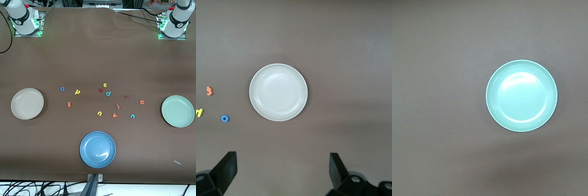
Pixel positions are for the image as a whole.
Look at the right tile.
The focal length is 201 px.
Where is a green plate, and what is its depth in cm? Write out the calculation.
Position in the image: (521, 95)
Endpoints: (521, 59), (521, 132)
Apparent span = 132 − 59 = 73 px
Real span ≈ 19.9 cm
Depth = focal length × real span ÷ apparent span = 201 × 19.9 ÷ 73 = 54.8 cm
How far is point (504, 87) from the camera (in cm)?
56.6
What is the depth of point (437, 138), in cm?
59.6
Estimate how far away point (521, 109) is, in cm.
57.5
